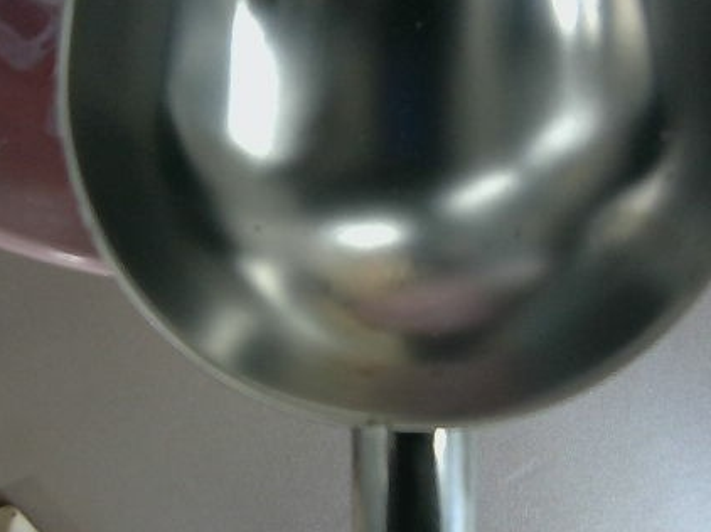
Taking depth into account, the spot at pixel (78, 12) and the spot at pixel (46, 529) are 23.9cm apart.
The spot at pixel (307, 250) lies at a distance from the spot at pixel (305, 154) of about 1.5cm.
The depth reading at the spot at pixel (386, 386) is 11.5cm.
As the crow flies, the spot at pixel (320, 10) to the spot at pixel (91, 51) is 3.6cm.
